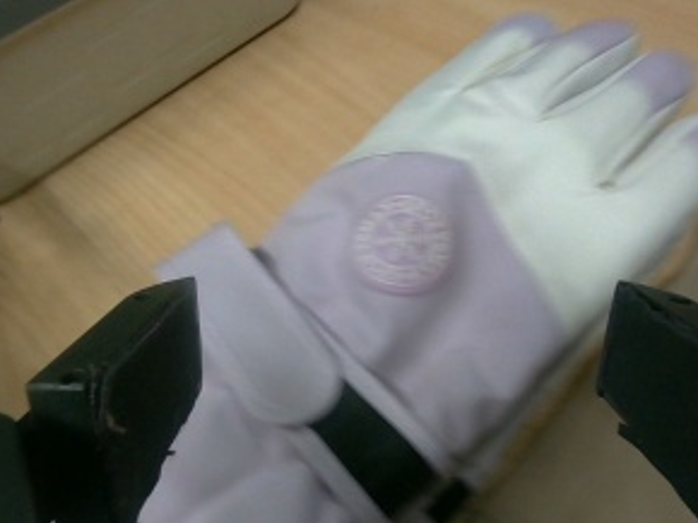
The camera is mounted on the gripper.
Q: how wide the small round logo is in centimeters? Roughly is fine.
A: Approximately 3 cm.
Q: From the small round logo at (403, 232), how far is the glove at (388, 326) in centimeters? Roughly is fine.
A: 3 cm
